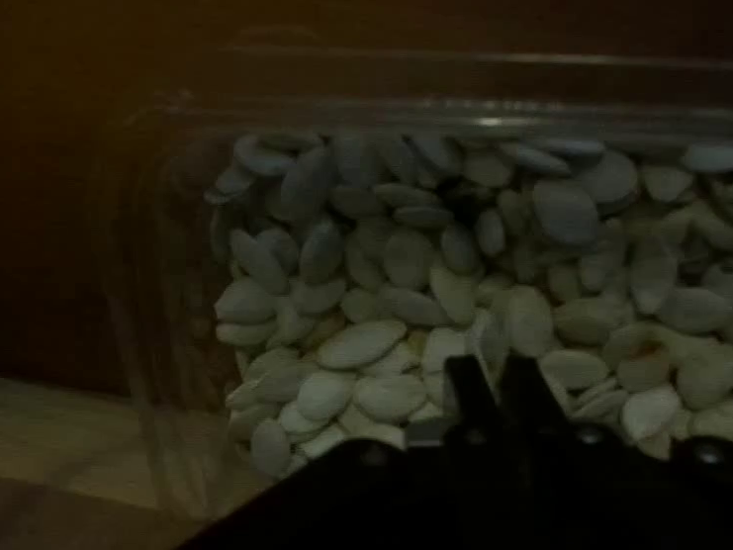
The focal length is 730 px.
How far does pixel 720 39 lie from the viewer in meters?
0.172

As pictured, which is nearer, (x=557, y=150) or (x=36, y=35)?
(x=557, y=150)

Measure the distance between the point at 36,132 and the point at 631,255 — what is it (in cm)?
17.0

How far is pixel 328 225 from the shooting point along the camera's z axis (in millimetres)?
180

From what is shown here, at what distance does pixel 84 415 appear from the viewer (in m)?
0.257

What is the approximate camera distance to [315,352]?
198 mm

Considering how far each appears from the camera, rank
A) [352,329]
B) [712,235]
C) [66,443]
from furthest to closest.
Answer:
[66,443]
[352,329]
[712,235]

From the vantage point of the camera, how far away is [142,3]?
19.1 centimetres

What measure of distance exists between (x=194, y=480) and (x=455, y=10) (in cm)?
15.6

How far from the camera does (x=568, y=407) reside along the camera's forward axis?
184mm

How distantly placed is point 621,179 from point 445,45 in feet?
0.180

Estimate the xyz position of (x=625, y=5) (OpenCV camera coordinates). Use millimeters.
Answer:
(60, -62, 172)

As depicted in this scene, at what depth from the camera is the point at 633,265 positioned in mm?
174

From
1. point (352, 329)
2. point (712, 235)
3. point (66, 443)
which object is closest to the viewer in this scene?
point (712, 235)

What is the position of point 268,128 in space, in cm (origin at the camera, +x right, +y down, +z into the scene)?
(-2.4, -3.6, 18.0)

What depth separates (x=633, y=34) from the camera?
0.175m

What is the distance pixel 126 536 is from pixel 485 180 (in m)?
0.154

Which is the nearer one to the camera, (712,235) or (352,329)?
(712,235)

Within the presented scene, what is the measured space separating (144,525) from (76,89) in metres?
0.133

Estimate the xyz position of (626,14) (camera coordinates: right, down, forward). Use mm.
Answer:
(61, -61, 173)

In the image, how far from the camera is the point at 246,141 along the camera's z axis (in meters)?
0.180

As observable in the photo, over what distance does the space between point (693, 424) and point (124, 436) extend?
18.2cm

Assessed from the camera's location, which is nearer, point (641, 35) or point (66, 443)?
point (641, 35)
